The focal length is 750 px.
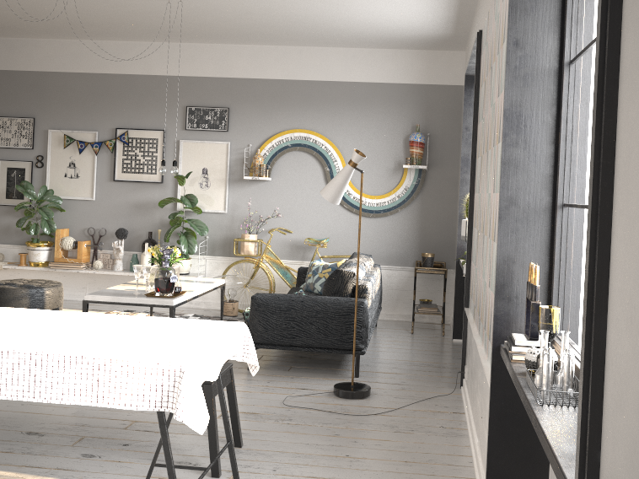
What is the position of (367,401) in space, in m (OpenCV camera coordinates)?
(0.33, 1.09, 5.07)

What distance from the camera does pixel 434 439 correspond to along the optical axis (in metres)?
4.34

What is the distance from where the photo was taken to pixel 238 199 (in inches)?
334

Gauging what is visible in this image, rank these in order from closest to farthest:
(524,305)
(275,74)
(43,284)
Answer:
1. (524,305)
2. (43,284)
3. (275,74)

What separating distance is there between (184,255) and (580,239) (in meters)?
5.83

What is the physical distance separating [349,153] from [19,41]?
4070 millimetres

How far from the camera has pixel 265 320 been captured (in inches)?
224

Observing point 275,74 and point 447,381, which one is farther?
point 275,74

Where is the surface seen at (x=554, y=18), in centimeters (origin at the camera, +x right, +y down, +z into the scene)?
(98, -93, 303)

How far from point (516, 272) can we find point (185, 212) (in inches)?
235

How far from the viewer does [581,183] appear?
3.05 meters

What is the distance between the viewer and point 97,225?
8.74 metres

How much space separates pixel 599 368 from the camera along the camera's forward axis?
1354mm

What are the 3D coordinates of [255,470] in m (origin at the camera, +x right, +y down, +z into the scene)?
(-0.32, 1.14, 3.81)

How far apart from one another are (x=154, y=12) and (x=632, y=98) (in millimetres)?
6414

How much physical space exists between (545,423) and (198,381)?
1221 mm

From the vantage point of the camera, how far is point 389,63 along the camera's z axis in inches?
320

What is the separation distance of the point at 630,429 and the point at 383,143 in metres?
7.17

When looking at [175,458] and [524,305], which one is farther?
[175,458]

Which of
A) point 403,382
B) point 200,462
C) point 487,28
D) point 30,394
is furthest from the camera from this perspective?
point 403,382

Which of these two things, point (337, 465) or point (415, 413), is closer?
point (337, 465)

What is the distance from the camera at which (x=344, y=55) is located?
8.21 meters

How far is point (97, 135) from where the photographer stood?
8.66 m
